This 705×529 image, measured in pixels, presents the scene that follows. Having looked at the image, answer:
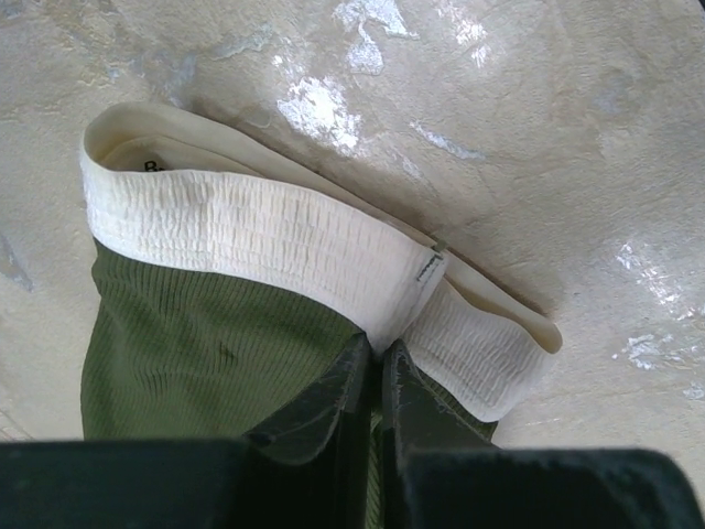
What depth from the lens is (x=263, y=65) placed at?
0.447ft

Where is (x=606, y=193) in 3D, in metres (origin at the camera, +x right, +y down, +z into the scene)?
(0.067, -0.019, 0.118)

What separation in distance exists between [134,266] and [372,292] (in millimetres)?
75

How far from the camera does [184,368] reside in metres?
0.182

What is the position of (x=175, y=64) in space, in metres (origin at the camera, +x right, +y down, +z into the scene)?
(-0.052, -0.059, 0.146)

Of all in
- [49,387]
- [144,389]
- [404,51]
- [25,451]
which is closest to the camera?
[25,451]

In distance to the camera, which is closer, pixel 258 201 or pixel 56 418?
pixel 258 201

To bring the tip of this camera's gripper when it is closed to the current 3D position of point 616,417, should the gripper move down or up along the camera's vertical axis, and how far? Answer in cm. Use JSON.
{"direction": "down", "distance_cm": 2.5}

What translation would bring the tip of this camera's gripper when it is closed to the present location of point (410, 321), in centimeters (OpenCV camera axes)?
(0.8, -0.9, -1.4)

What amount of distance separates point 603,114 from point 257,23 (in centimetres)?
9.4

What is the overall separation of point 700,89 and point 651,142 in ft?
0.048

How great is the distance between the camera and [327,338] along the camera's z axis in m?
0.157

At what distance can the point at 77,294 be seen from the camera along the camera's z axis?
8.41 inches

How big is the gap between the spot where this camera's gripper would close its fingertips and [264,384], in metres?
0.051

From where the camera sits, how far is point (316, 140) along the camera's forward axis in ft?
0.463

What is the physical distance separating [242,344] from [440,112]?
100 mm

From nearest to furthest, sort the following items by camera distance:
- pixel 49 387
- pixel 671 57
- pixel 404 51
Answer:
pixel 671 57, pixel 404 51, pixel 49 387

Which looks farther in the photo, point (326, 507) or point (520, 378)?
point (520, 378)

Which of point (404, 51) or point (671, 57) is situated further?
point (404, 51)

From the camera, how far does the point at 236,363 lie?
0.173 meters

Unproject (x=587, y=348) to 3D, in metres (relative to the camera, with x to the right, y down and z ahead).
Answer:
(0.073, 0.026, 0.140)

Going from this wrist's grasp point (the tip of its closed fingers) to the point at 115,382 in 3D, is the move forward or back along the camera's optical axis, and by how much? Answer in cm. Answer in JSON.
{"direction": "forward", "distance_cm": 5.4}

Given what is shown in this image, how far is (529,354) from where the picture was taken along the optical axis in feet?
0.441

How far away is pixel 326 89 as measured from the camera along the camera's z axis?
13.3 cm

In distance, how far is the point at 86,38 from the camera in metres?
0.153

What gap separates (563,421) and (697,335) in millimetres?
52

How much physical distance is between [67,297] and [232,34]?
14.3cm
